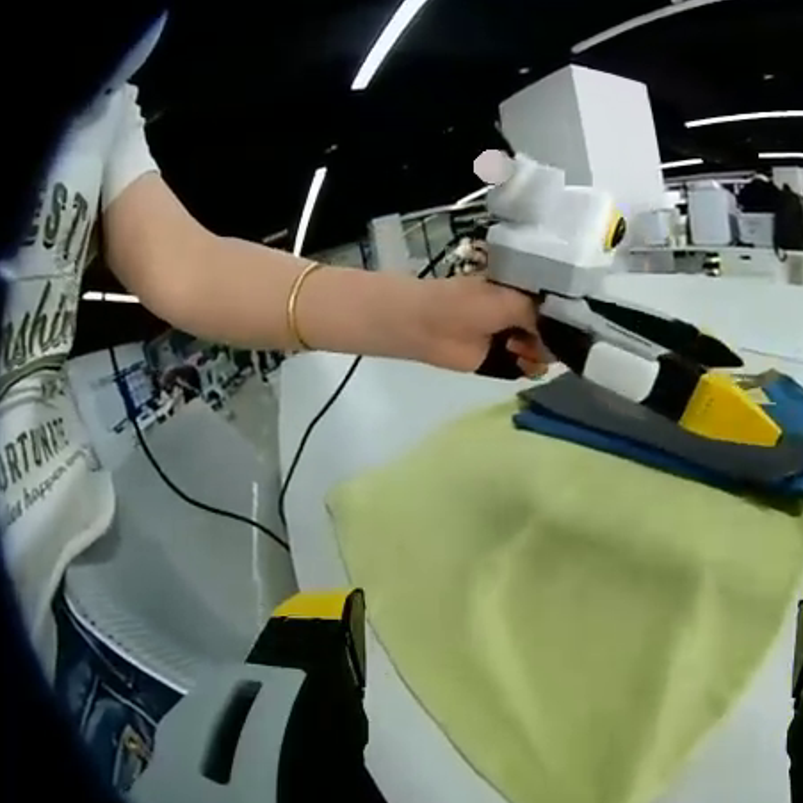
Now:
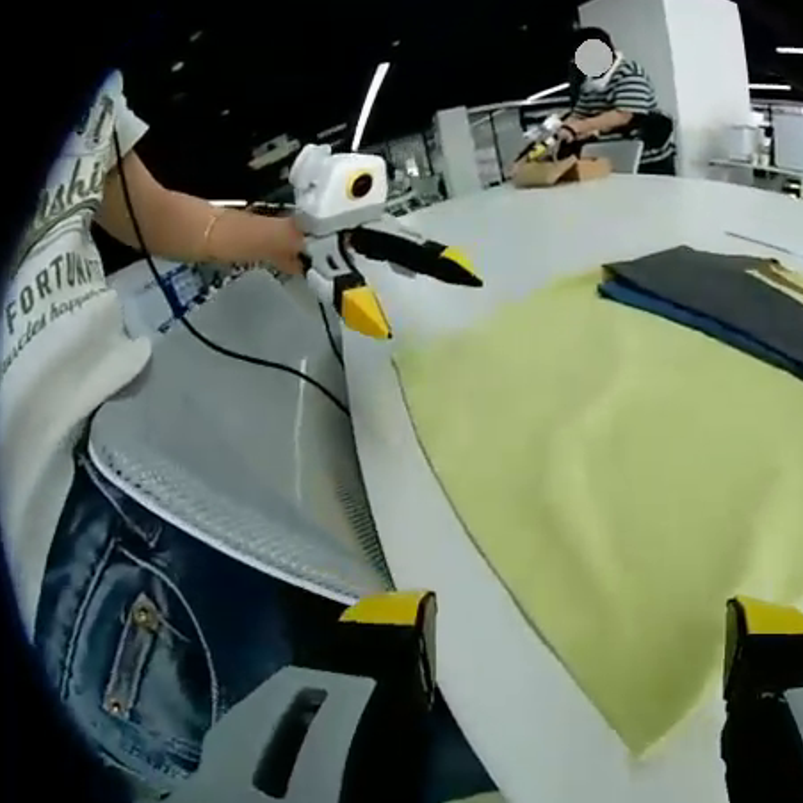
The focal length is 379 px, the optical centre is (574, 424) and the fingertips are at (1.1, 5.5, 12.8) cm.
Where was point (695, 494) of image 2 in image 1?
[609, 628]
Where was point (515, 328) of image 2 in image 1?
[435, 468]
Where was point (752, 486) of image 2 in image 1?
[667, 612]
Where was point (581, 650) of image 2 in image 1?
[512, 779]
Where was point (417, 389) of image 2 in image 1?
[349, 535]
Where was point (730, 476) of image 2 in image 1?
[643, 605]
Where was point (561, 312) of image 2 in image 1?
[479, 446]
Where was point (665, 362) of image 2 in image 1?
[578, 490]
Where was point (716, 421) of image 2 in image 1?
[627, 550]
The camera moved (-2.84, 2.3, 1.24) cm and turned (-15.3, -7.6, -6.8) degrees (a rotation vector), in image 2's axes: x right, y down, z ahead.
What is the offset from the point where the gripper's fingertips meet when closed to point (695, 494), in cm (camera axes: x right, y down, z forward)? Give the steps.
In image 1: (609, 628)
Lens distortion: too large to triangulate
Depth by eye ≈ 18.1 cm
Right of the camera ≈ 6.0 cm
Down from the camera ≈ 3.5 cm
Offset = (right, down, depth) - fingertips = (6.0, 3.5, 18.1) - (1.1, 5.5, 12.8) = (4.9, -2.0, 5.3) cm
Would closing now pinch that exact spot? no
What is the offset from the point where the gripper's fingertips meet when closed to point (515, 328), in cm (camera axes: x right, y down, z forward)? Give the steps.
In image 1: (435, 468)
Lens distortion: too large to triangulate
Depth by eye ≈ 33.7 cm
Right of the camera ≈ -5.4 cm
Down from the camera ≈ -8.8 cm
Offset = (right, down, depth) - fingertips = (-5.4, -8.8, 33.7) - (1.1, 5.5, 12.8) = (-6.5, -14.3, 20.9) cm
Would closing now pinch that exact spot? no
